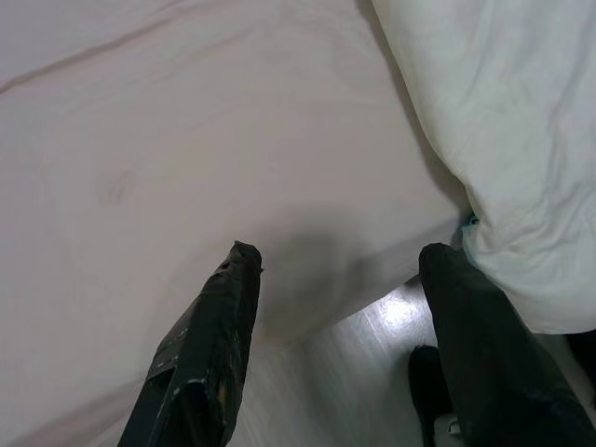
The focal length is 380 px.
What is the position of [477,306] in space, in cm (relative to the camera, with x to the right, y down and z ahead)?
(3.5, 1.7, 7.5)

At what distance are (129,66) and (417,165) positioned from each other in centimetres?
23.9

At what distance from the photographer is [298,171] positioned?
0.872 feet

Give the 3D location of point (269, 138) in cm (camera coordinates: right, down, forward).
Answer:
(-2.2, -6.1, 27.3)

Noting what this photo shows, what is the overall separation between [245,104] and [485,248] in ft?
0.628

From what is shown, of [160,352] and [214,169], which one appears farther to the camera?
[214,169]

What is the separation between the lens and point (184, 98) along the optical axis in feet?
0.952

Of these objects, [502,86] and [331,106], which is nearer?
[502,86]

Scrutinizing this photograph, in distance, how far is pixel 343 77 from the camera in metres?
0.269

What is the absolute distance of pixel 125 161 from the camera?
0.291 m

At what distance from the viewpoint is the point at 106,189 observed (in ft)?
0.951

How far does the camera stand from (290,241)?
0.262m

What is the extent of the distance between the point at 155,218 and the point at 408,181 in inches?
7.21

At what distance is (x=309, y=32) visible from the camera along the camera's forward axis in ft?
0.914

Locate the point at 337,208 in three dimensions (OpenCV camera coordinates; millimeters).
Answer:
(26, -10, 258)

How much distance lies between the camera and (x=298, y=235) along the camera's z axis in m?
0.261

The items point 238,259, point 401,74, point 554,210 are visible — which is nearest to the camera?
point 238,259

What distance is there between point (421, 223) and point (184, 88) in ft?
0.668

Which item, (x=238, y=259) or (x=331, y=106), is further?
(x=331, y=106)

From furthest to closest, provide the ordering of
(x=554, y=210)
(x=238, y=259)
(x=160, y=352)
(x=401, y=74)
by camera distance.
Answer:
(x=401, y=74) → (x=554, y=210) → (x=238, y=259) → (x=160, y=352)

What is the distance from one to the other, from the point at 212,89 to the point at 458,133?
18.0cm

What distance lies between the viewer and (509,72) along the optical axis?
0.210 meters

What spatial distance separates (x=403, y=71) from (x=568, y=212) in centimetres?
12.8
